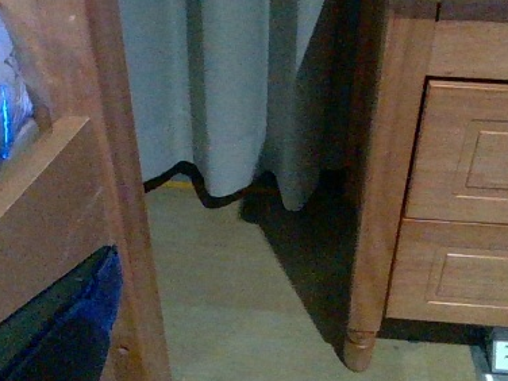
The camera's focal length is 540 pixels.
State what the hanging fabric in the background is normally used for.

Covering a window

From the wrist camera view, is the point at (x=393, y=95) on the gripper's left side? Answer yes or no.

no

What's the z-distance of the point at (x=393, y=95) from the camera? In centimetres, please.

44.2

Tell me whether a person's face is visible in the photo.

No, there isn't one.

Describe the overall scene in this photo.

This is a low view of an indoor room with wooden furniture on both sides. A panelled wooden piece with a rounded foot stands on the right, and a wooden post and slanted board are on the left. Pale blue-grey fabric hangs in the background above a plain light floor, part of which is in dark shadow.

